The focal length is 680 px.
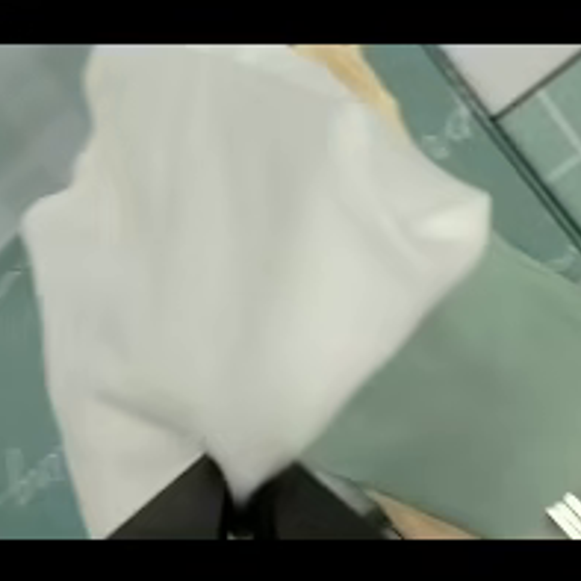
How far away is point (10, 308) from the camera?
480 mm

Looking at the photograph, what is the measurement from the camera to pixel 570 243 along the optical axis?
0.449 meters

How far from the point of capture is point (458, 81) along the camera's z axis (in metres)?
0.441

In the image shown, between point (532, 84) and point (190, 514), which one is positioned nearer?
point (190, 514)

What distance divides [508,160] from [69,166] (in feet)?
0.955

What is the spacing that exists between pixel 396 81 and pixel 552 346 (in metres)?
0.190

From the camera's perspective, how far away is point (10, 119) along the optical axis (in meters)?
0.465

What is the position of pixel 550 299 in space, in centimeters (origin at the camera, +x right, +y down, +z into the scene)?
(15.6, 0.6, 42.4)

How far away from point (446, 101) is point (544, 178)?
0.078m

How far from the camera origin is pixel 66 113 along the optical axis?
46.0 cm

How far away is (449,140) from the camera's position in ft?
1.457

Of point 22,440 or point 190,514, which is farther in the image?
point 22,440

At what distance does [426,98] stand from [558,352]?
6.95 inches

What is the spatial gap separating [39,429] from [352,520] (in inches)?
15.93

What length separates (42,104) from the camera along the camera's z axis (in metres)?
0.462

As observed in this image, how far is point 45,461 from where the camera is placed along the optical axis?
1.611 feet

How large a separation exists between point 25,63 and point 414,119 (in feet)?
0.866

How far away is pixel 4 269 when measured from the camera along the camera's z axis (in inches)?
18.77

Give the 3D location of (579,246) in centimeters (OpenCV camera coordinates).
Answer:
(18.3, -2.8, 44.9)

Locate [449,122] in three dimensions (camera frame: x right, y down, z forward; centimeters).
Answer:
(10.0, -10.6, 44.3)
